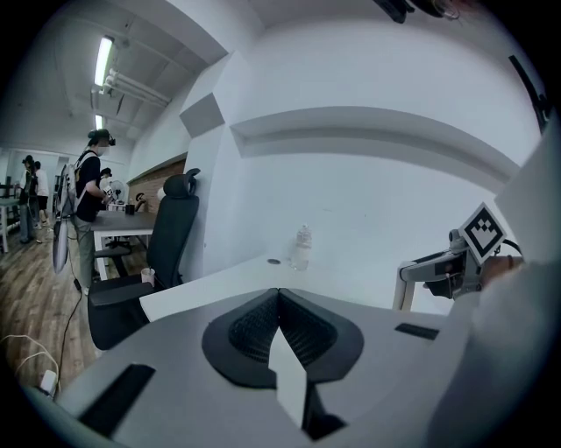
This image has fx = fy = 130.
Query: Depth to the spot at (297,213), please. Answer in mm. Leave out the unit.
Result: 638
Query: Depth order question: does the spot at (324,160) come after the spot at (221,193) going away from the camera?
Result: no
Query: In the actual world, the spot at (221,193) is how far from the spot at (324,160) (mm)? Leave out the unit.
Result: 572
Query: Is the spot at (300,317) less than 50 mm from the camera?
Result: no
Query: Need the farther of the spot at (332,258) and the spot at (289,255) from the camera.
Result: spot at (289,255)
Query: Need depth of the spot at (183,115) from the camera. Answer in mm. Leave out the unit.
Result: 617
